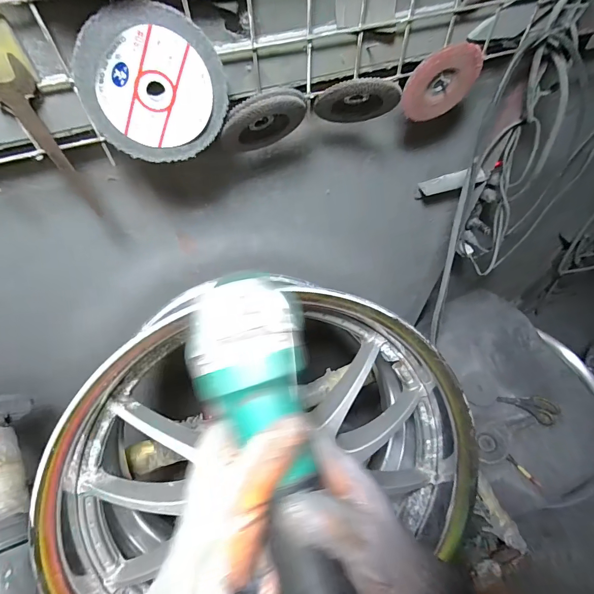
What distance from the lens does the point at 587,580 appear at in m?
1.003

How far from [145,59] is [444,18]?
0.982 ft

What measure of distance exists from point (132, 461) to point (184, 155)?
18.32 inches

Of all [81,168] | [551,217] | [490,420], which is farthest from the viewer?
[551,217]

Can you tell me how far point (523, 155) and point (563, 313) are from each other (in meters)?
1.198

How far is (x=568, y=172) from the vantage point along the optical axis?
79.7 cm

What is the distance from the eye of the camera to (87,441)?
37.9 cm

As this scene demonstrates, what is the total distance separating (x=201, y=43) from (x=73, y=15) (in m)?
0.100

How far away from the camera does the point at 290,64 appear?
1.152 ft

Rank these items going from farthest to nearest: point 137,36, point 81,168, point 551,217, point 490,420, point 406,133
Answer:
point 551,217
point 490,420
point 406,133
point 81,168
point 137,36

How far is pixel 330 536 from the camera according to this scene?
0.218m

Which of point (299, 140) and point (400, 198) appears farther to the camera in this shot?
point (400, 198)

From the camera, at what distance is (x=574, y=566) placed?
1017 millimetres

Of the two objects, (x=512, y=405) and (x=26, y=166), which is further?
(x=512, y=405)

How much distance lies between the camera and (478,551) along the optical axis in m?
0.496

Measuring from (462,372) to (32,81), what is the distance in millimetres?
941

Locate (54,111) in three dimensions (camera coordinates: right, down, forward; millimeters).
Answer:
(-215, -164, 319)

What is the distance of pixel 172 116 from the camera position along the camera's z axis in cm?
32.7

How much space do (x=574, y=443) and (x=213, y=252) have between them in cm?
92.3

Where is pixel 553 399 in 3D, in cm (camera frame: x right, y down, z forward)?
(65.1, 25.9, 91.5)

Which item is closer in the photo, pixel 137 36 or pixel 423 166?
pixel 137 36

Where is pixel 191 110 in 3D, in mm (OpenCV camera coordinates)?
(-96, -169, 328)

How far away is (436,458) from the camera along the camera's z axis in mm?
480
